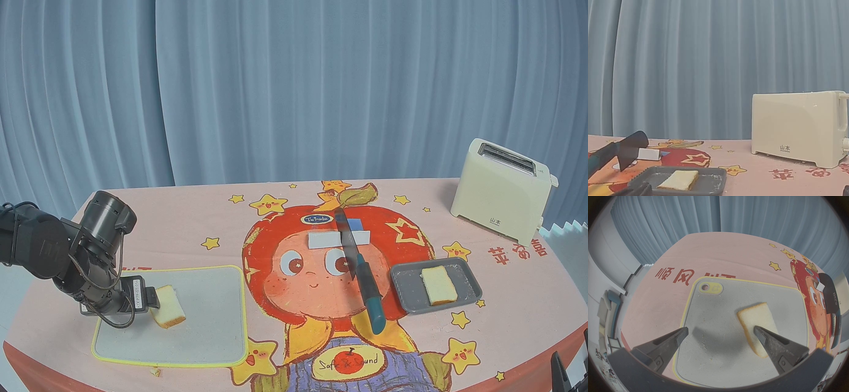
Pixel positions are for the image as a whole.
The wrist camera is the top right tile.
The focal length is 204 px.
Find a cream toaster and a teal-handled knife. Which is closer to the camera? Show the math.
Cream toaster: pixel (799, 127), depth ~ 43.4 cm
Teal-handled knife: pixel (608, 154), depth ~ 31.0 cm
Comparison: 31.0 < 43.4
Closer to the camera: teal-handled knife
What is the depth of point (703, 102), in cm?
119.9
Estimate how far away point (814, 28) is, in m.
1.241
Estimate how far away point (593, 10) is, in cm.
120.4
